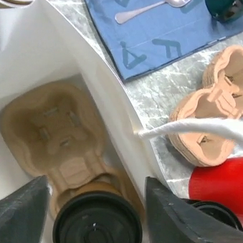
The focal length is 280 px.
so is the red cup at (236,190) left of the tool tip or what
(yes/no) no
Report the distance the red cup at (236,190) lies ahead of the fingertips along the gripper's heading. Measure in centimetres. 12.2 centimeters
